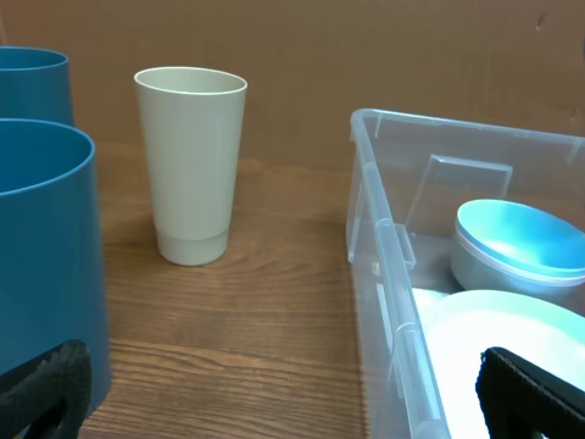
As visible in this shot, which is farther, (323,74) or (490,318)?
(323,74)

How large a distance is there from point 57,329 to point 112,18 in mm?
483

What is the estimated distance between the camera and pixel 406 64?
1.767ft

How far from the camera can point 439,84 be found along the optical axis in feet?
1.807

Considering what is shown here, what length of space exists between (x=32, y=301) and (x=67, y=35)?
0.507 m

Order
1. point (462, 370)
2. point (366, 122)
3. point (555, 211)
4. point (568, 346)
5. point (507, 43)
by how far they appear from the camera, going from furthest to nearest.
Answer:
point (507, 43), point (555, 211), point (366, 122), point (568, 346), point (462, 370)

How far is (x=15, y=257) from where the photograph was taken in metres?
0.160

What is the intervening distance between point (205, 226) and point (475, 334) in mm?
243

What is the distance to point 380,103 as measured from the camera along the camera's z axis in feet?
1.862

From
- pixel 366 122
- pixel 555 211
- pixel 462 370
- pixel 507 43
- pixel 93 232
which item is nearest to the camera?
pixel 93 232

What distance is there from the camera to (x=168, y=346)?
295mm

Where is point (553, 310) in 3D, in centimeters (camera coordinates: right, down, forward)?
(21.2, 7.4, 32.1)

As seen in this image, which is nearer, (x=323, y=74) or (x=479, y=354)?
(x=479, y=354)

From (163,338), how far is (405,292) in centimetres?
20.6

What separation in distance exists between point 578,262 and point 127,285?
39.5cm

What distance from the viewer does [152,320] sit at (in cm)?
31.5

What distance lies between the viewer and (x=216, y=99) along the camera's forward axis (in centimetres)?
28.9

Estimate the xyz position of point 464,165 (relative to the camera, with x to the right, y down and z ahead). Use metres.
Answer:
(0.185, -0.058, 0.425)

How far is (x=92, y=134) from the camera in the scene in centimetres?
61.1

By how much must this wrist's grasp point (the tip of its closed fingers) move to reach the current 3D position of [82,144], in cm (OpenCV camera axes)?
(-10.5, -7.2, 10.4)

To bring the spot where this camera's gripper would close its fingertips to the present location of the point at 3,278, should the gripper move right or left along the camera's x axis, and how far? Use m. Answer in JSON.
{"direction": "left", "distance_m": 0.118}

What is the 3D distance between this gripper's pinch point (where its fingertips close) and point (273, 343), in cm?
22.4

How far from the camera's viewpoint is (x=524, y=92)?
0.551 m

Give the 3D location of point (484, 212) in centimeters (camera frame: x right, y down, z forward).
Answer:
(19.9, -0.7, 41.2)

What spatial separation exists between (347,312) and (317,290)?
0.036 metres

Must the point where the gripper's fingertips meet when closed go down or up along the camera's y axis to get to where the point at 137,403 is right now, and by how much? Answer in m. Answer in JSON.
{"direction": "down", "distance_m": 0.085}

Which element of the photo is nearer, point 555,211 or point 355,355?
point 355,355
